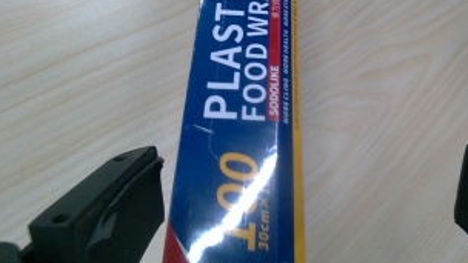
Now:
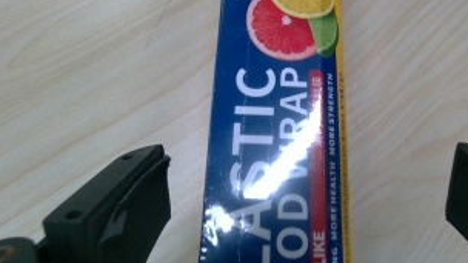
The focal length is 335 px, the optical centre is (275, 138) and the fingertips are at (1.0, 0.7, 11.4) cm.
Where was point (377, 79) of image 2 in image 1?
[332, 23]
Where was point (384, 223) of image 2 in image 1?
[336, 121]
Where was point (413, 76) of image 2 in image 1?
[360, 23]
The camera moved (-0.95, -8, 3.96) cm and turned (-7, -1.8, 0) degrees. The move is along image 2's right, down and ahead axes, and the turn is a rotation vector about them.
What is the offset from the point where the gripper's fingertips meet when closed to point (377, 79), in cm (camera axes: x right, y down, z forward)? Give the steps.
Match in image 1: (332, 23)
Lens distortion: small
Without the rotation = (332, 23) rotated by (7, 1.8, 0) degrees = (346, -26)
Shift in y = -26 - 79 = -105 px
Pixels from centre = -26 - 138 = -164 px
Depth = (focal length * move down - pixels from centre * move ahead) / shift = (335 * (-8) - (-164) * 3.96) / (-105) = (-2680 - (-649.44)) / (-105) = -2030.56 / (-105) = 19.3 cm
Right of the camera = (x - centre x) * depth / focal length = (377 - 275) * 19.3 / 335 = 5.9 cm
Down from the camera = (y - centre y) * depth / focal length = (79 - 138) * 19.3 / 335 = -3.4 cm
From the fingertips = (right, down, depth) - fingertips = (5.9, -3.4, 19.3) - (1.0, 0.7, 11.4) = (4.9, -4.1, 7.9) cm
If I closed now, would that point be between the fingertips? no
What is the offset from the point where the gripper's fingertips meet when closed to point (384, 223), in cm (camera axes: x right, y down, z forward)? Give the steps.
Match in image 1: (336, 121)
Lens distortion: small
Without the rotation = (336, 121) rotated by (7, 1.8, 0) degrees = (348, 79)
Shift in y = 79 - 223 = -144 px
Pixels from centre = 79 - 138 = -59 px
Depth = (focal length * move down - pixels from centre * move ahead) / shift = (335 * (-8) - (-59) * 3.96) / (-144) = (-2680 - (-233.64)) / (-144) = -2446.36 / (-144) = 17.0 cm
Right of the camera = (x - centre x) * depth / focal length = (384 - 275) * 17.0 / 335 = 5.5 cm
Down from the camera = (y - centre y) * depth / focal length = (223 - 138) * 17.0 / 335 = 4.3 cm
From the fingertips = (right, down, depth) - fingertips = (5.5, 4.3, 17.0) - (1.0, 0.7, 11.4) = (4.5, 3.6, 5.6) cm
If I closed now, would that point be between the fingertips? no
